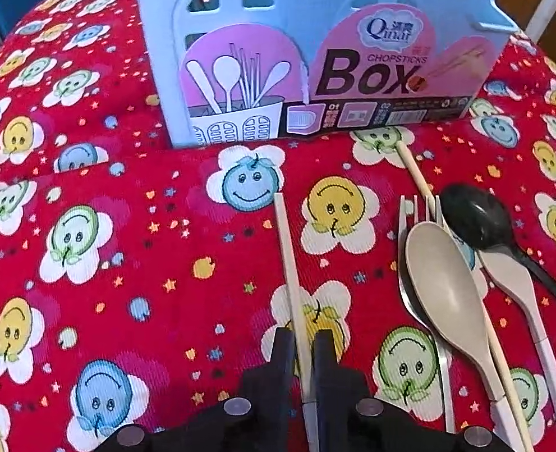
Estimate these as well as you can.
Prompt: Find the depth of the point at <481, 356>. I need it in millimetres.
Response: Around 112 mm.

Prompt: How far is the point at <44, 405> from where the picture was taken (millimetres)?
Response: Around 104 mm.

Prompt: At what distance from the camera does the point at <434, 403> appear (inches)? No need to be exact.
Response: Around 4 in.

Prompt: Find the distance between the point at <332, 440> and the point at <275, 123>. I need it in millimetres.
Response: Around 138 mm.

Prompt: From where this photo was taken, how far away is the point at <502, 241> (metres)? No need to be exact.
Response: Around 0.14 m.

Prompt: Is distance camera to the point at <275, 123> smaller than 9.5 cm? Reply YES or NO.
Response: NO.

